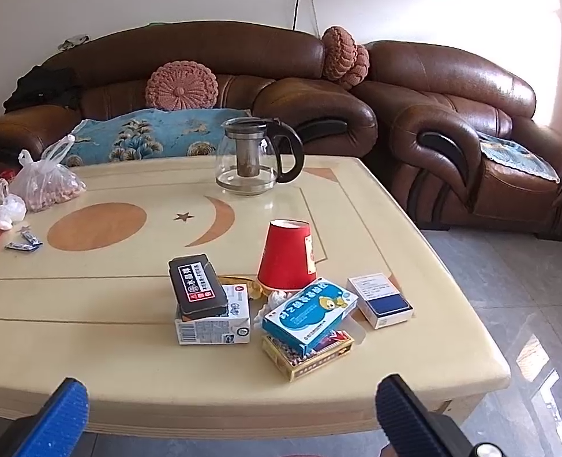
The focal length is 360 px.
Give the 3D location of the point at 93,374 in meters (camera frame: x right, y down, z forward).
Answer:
(-0.212, 0.162, 0.338)

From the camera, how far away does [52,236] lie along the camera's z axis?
1.953ft

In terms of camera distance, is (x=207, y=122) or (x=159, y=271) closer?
(x=159, y=271)

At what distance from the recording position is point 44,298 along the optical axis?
0.440 meters

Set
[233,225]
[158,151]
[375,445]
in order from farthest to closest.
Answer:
[158,151] > [375,445] > [233,225]

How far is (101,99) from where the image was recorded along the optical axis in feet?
5.543

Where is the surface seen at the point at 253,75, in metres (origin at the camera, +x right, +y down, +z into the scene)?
(-0.125, -0.831, 1.802)

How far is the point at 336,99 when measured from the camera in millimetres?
1329

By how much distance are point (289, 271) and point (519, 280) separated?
1431mm

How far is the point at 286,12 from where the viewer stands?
6.207 feet

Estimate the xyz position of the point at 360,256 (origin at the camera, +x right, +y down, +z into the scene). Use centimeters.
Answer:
(13.3, 4.4, 57.9)

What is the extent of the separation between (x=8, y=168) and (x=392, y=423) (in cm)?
182.6

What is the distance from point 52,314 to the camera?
41.3 cm

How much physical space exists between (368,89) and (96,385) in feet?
6.118

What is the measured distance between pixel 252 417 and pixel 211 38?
1885 mm

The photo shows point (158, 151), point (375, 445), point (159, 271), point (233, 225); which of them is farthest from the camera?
point (158, 151)

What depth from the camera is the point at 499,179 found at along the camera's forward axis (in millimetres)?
1454

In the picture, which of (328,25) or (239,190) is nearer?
(239,190)

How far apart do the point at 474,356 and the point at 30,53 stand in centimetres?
272.2

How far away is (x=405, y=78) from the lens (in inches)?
73.51

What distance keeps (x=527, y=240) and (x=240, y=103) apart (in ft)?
5.788

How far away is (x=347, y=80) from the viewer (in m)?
1.879

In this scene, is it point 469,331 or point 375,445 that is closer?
point 469,331
